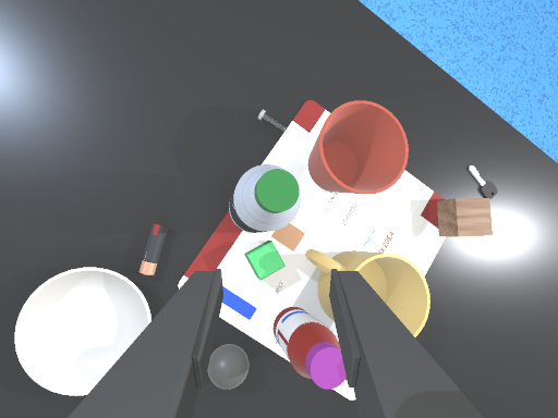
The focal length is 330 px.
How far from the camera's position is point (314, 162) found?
329mm

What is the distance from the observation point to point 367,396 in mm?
84

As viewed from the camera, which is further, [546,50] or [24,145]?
[546,50]

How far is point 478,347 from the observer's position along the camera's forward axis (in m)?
0.398

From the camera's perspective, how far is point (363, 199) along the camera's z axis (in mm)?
383

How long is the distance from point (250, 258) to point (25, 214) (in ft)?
0.719

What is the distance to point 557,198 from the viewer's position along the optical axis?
0.441m

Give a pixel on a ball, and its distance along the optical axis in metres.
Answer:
[228, 366], 0.302 metres

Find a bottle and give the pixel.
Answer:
[269,195]

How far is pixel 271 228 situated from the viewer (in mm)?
260

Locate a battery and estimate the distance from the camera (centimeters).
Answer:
(153,249), 32.1 centimeters

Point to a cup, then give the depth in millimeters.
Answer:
(359, 149), 370 millimeters

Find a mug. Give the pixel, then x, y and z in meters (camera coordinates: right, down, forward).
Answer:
(384, 279), at (0.120, 0.080, 0.375)

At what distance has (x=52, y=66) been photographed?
331mm

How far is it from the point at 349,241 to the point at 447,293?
0.141 m

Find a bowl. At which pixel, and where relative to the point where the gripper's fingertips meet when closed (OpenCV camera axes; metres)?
(79, 328), offset (-0.189, 0.084, 0.182)

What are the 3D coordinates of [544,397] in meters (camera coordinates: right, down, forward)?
(0.332, 0.237, 0.410)

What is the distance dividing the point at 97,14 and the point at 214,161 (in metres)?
0.195

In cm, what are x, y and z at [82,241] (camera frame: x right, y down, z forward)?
(-19.4, 3.2, 32.2)

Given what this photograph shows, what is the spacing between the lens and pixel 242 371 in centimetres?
30.7

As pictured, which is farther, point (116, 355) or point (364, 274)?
point (364, 274)

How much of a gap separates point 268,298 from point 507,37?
1.693 m

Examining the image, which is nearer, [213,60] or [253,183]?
[253,183]
